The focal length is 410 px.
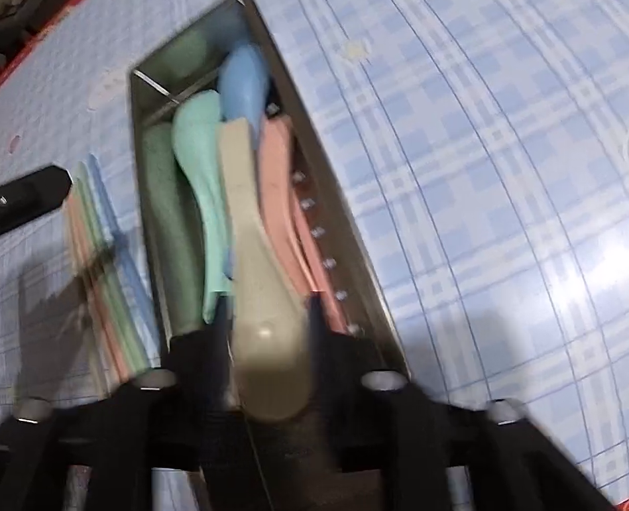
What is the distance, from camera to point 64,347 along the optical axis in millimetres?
253

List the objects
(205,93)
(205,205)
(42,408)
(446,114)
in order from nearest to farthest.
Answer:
(42,408) < (446,114) < (205,205) < (205,93)

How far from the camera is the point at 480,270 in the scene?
158mm

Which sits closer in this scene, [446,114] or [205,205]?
[446,114]

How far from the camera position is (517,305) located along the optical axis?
0.487 feet

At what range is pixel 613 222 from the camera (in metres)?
0.136

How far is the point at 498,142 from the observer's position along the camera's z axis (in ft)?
0.536

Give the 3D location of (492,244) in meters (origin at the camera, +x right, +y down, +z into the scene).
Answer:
(0.074, -0.002, 0.158)

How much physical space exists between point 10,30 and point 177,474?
1.116 metres

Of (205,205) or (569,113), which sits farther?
(205,205)

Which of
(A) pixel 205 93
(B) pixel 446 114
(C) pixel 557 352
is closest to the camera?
(C) pixel 557 352

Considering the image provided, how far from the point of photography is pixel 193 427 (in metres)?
0.072

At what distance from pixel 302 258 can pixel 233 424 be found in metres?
0.083

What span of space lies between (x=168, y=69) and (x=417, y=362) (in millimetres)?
222

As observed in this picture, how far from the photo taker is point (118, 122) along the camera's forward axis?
28.1 cm

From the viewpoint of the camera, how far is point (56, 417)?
0.063m

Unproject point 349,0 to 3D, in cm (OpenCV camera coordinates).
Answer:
(2.6, -15.3, 21.3)

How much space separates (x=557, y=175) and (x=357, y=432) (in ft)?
0.450

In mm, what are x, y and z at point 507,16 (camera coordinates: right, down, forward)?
(106, -118, 169)

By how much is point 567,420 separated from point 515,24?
0.185m

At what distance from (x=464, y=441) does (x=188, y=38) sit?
244mm

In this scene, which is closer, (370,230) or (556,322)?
(556,322)

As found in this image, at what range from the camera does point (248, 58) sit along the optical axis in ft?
0.692
